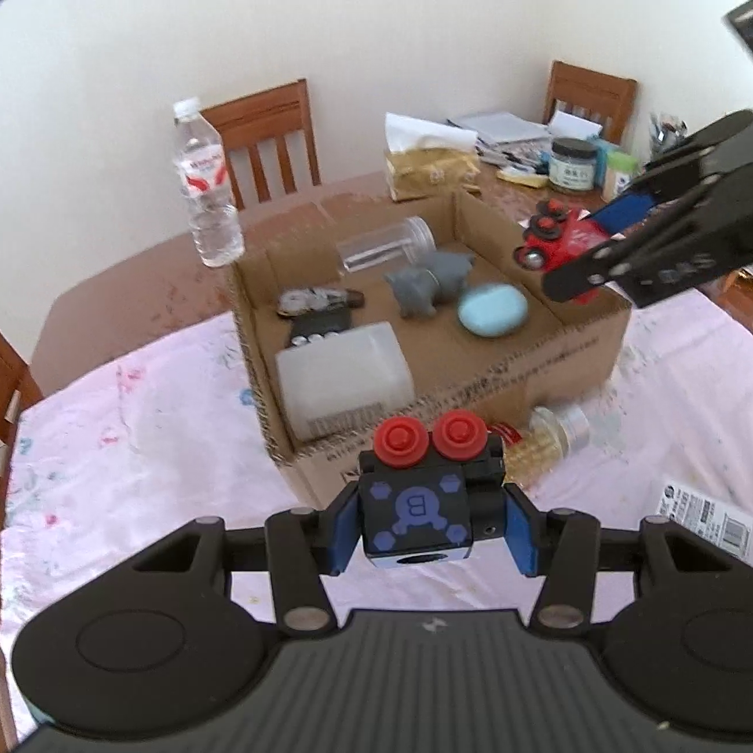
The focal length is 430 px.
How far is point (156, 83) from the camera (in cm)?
75.6
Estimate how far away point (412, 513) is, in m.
0.130
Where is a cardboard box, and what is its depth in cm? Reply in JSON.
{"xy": [562, 354], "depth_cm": 26.1}
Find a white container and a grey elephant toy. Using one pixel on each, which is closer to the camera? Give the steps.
White container: pixel (343, 383), depth ≈ 26.5 cm
Grey elephant toy: pixel (439, 278), depth ≈ 35.1 cm
Compare the depths: 26.5 < 35.1
Answer: white container
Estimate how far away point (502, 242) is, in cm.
39.1
